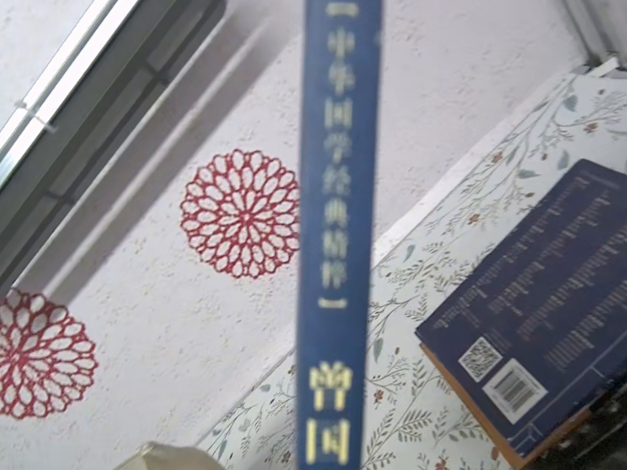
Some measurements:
<question>i need the depth for the dark blue book seen at [338, 243]
A. 7 centimeters
B. 12 centimeters</question>
<answer>A. 7 centimeters</answer>
<question>Which is further into the scene, pixel [64, 249] or pixel [484, 225]?
A. pixel [484, 225]
B. pixel [64, 249]</question>
<answer>B. pixel [64, 249]</answer>
<question>Does pixel [349, 25] appear closer to the camera than pixel [181, 146] in this picture?
A. No
B. Yes</question>
<answer>B. Yes</answer>
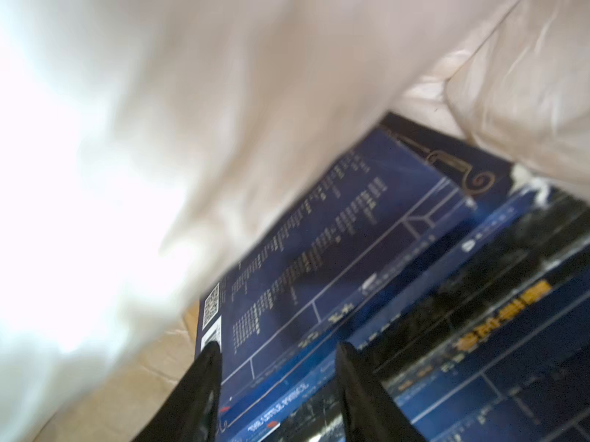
<question>i need the depth for pixel [443, 378]
A. 23 centimeters
B. 13 centimeters
C. 8 centimeters
D. 39 centimeters</question>
<answer>B. 13 centimeters</answer>
<question>Which is further into the scene, pixel [315, 343] or pixel [266, 290]?
A. pixel [266, 290]
B. pixel [315, 343]</question>
<answer>A. pixel [266, 290]</answer>
<question>Does pixel [549, 120] appear closer to the camera than pixel [495, 39] in this picture?
A. Yes
B. No</question>
<answer>A. Yes</answer>
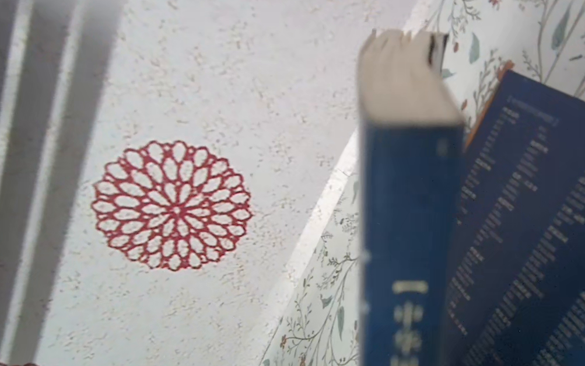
<question>i need the depth for pixel [337, 314]
A. 16 centimeters
B. 66 centimeters
C. 41 centimeters
D. 25 centimeters</question>
<answer>C. 41 centimeters</answer>
<question>Which is further into the scene, pixel [236, 222] or pixel [254, 73]?
A. pixel [236, 222]
B. pixel [254, 73]</question>
<answer>A. pixel [236, 222]</answer>
<question>Does pixel [244, 34] appear closer to the camera than pixel [253, 201] in this picture?
A. No
B. Yes</question>
<answer>B. Yes</answer>
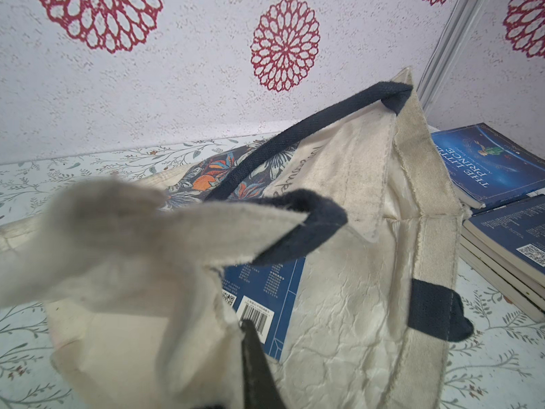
<question>i need the depth for pixel [391, 13]
A. 57 centimeters
B. 95 centimeters</question>
<answer>A. 57 centimeters</answer>
<question>Which is further into the scene, pixel [353, 31] or pixel [402, 287]?
A. pixel [353, 31]
B. pixel [402, 287]</question>
<answer>A. pixel [353, 31]</answer>
<question>Does pixel [103, 136] appear closer to the camera than pixel [507, 100] in this picture?
A. No
B. Yes</question>
<answer>B. Yes</answer>
